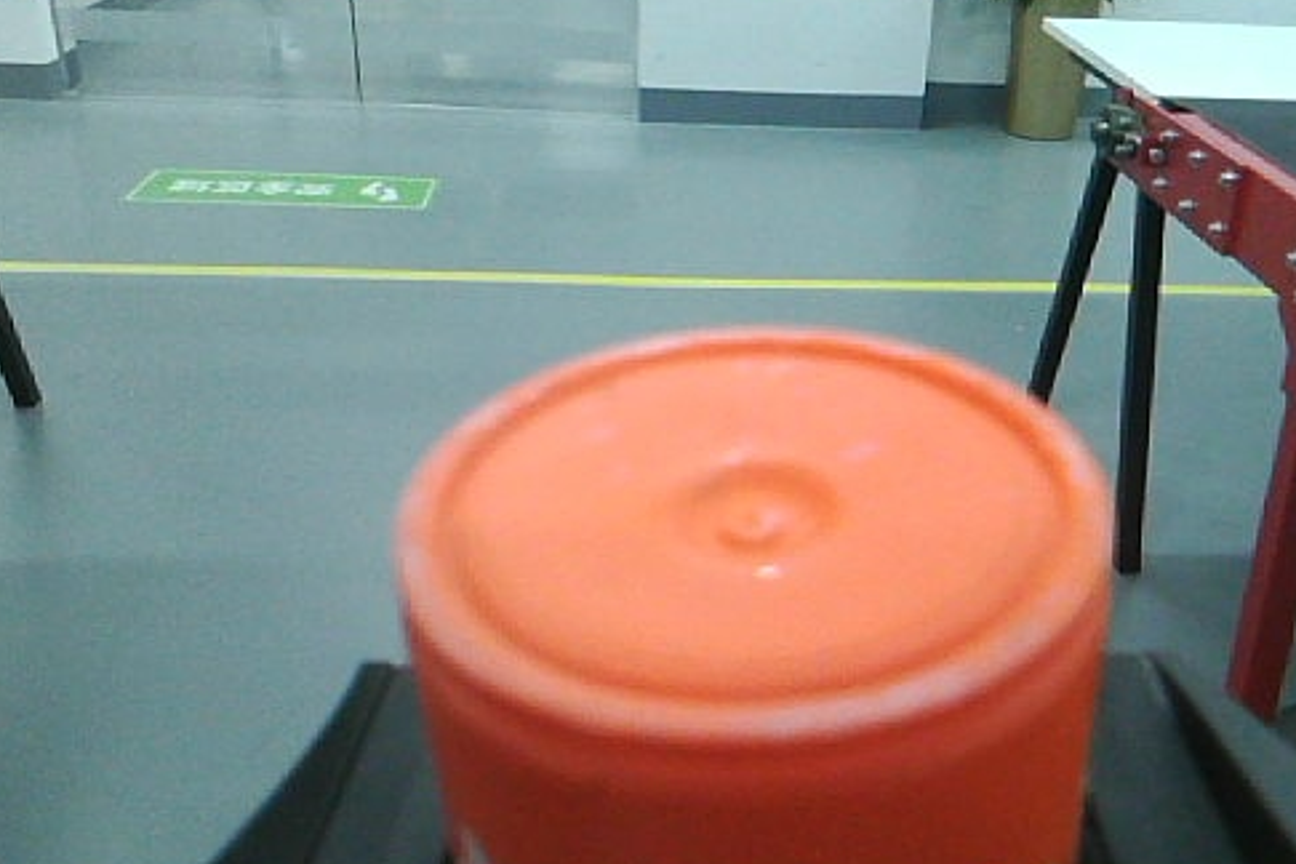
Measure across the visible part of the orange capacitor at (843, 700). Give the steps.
True size ≈ 4.0 cm
Edge pixels: (422, 700), (1097, 700)
Size in the image = 1097 - 422 = 675 px
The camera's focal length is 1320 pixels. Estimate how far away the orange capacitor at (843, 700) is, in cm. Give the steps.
Distance from the camera = focal length · true size / size in the image = 1320 · 4.0 / 675 = 7.8 cm
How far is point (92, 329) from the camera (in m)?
2.790
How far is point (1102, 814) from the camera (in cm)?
8.9
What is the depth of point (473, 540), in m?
0.082
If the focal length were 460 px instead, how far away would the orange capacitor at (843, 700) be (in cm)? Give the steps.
Distance from the camera = focal length · true size / size in the image = 460 · 4.0 / 675 = 2.7 cm
